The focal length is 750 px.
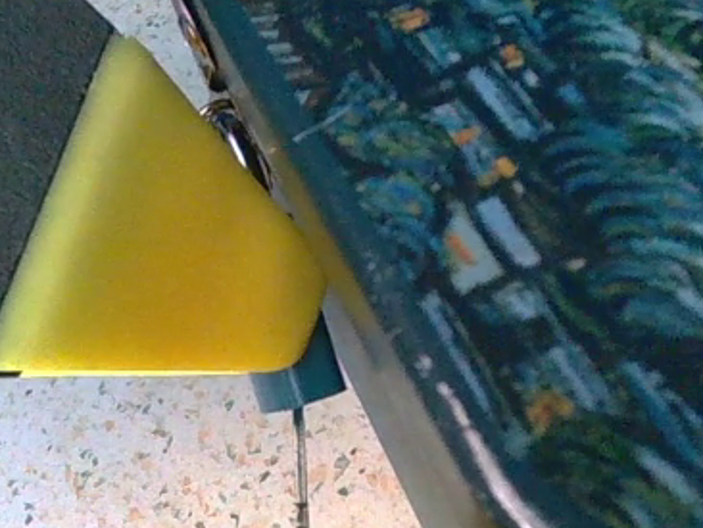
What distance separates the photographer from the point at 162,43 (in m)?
0.257

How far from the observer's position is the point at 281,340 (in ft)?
0.299

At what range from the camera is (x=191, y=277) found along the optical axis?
0.080 m

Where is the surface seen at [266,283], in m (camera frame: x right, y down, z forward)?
(-0.010, 0.002, 0.088)

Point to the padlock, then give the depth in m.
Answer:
(306, 379), 0.096 m

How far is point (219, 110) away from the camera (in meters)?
0.108

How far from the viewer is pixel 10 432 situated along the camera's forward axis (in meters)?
0.197

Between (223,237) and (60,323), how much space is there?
0.021 m

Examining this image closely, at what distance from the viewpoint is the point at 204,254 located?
8.1 centimetres

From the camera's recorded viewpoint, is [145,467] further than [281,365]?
Yes

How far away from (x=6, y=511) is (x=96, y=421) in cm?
3.4

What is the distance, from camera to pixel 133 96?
73 millimetres

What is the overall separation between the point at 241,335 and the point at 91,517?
0.115m

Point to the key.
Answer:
[304, 492]

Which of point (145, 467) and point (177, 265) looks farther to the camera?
point (145, 467)

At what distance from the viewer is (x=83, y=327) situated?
0.071 metres

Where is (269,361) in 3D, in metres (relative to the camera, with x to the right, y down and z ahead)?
(-0.010, 0.012, 0.090)
